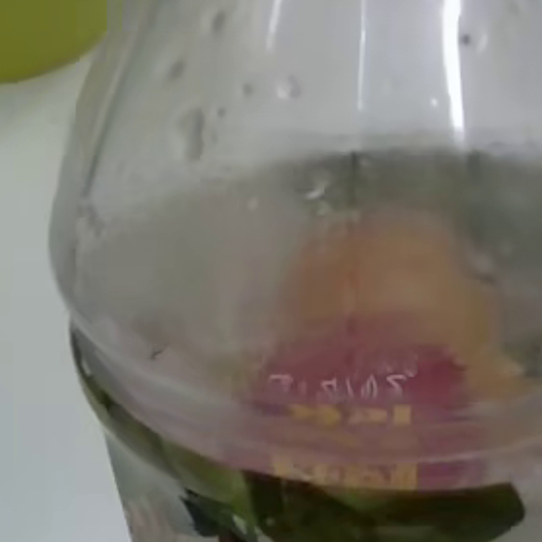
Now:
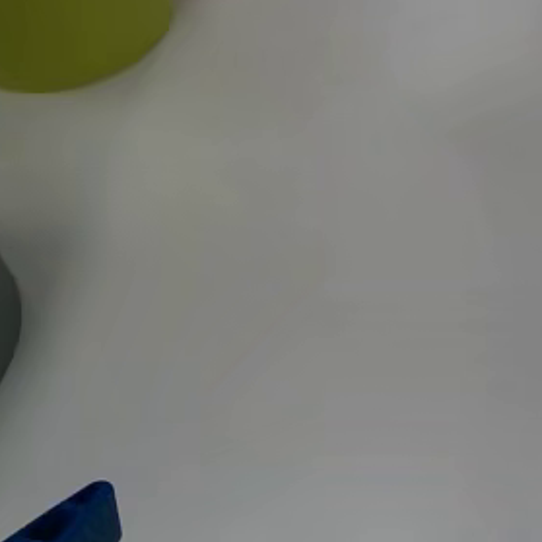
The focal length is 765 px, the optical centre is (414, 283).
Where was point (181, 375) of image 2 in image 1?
out of view
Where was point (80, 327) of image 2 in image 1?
out of view
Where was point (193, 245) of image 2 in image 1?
out of view
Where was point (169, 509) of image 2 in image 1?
out of view
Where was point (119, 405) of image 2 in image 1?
out of view
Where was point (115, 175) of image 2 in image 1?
out of view
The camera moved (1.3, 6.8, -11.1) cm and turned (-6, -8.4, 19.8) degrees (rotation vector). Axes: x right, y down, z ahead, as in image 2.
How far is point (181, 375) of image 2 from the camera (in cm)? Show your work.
Same point in image 1: out of view, so can't triangulate
Depth by eye ≈ 39.5 cm
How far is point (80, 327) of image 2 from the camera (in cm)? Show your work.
Same point in image 1: out of view, so can't triangulate
Depth by eye ≈ 41.0 cm
